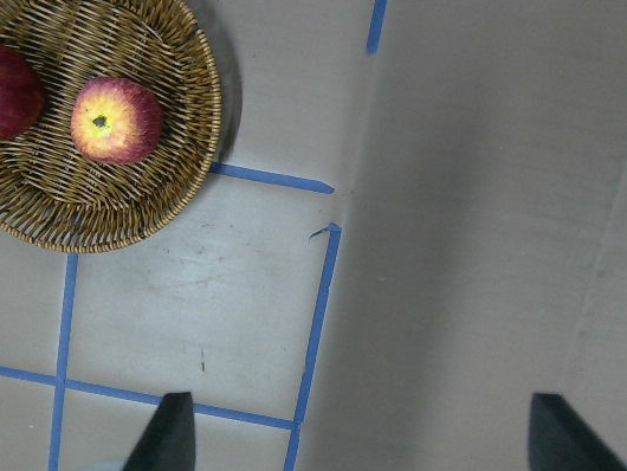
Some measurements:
What's the camera depth reading for the surface at (31, 395) (inches)? Answer: 21.3
So how far is the surface at (267, 412) from the surface at (276, 149) (inches)? Answer: 10.0
What depth would a depth sensor at the camera report for the surface at (276, 149) (inches)? Answer: 19.2
What distance is the surface at (588, 163) from the camera at (inches)? Answer: 19.1
Can you tell me whether the surface at (458, 0) or the surface at (267, 412) is closer to the camera? Answer: surface at (458, 0)
Say the depth of the surface at (49, 391). (in inches) Answer: 21.2
How long would a straight line from the surface at (31, 395) to the surface at (588, 163) be (inches)? Answer: 22.4
How distant is the surface at (588, 7) from the surface at (49, 391) (inches)? Answer: 23.8
